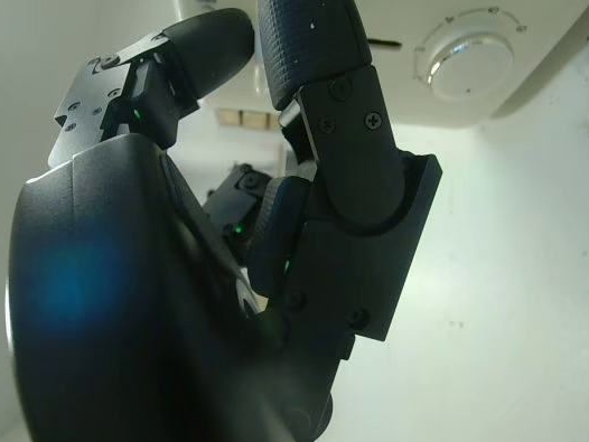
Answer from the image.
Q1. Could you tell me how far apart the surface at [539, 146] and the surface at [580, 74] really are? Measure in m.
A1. About 0.032 m.

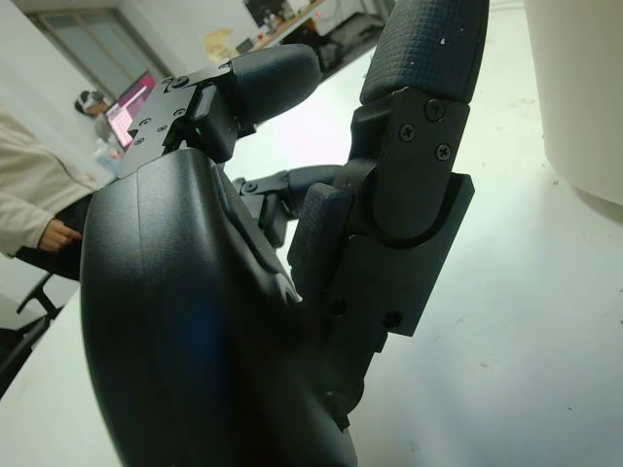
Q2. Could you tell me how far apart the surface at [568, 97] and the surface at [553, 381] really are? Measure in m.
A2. About 0.097 m.

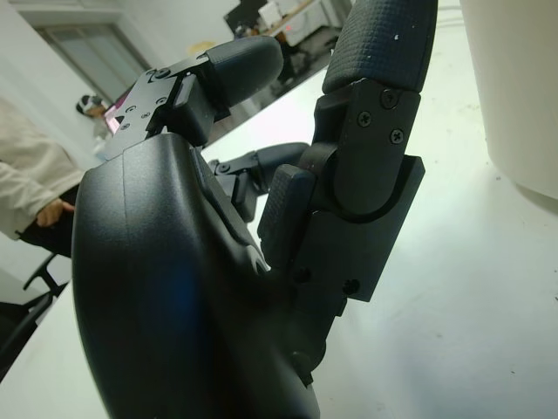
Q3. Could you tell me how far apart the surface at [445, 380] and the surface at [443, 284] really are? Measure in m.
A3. About 0.042 m.

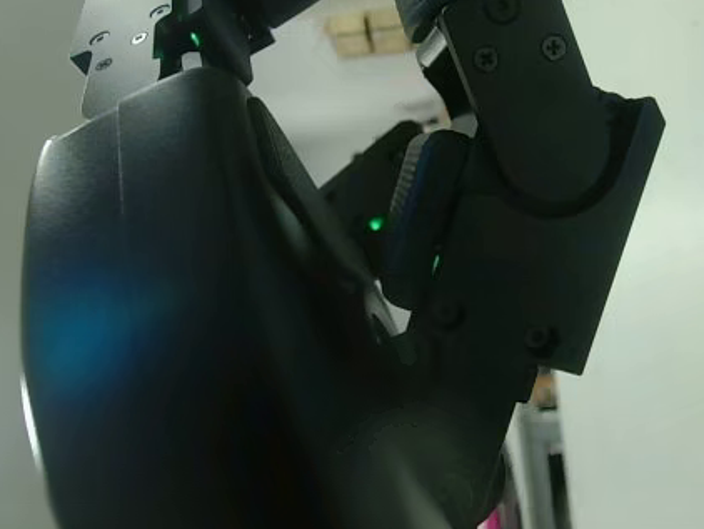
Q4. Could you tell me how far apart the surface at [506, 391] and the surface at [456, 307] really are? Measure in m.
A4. About 0.015 m.

